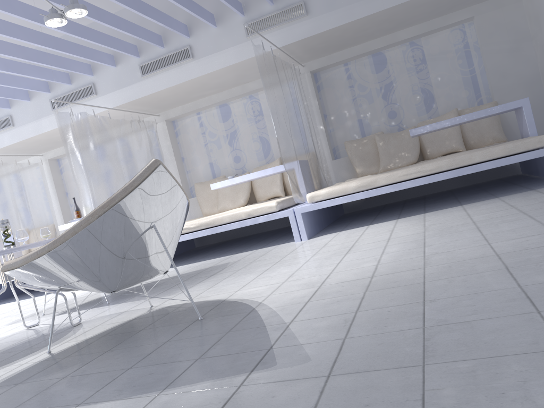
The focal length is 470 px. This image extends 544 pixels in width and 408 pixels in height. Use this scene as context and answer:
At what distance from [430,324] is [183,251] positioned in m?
5.37

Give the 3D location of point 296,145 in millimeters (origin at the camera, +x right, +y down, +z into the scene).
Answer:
(256, -602, 4874)

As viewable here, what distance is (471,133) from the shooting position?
538 centimetres

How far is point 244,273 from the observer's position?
315 cm

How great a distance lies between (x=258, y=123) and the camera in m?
6.54

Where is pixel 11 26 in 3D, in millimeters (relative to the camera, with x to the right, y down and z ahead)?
(-2404, -1639, 4346)

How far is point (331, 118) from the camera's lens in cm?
622

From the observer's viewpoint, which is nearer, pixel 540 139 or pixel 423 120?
pixel 540 139

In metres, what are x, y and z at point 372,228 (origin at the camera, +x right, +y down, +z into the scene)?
(0.82, 0.20, 3.86)

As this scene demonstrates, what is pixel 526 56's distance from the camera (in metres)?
5.28

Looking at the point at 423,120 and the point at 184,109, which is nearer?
the point at 423,120

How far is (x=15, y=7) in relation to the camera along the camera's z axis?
3.97 m

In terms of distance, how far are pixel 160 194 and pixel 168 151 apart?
4778 mm

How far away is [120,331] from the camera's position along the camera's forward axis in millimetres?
2318

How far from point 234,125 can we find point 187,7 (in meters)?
2.16

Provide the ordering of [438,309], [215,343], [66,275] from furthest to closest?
[66,275] > [215,343] > [438,309]

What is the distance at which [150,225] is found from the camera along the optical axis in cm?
219

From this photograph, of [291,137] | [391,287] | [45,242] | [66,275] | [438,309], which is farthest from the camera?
[291,137]

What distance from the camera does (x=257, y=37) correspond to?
519 cm

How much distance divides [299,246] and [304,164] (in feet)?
4.37

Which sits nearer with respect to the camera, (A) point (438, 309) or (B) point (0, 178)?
(A) point (438, 309)

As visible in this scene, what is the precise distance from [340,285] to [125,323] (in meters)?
1.17

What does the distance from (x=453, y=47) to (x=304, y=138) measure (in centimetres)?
220
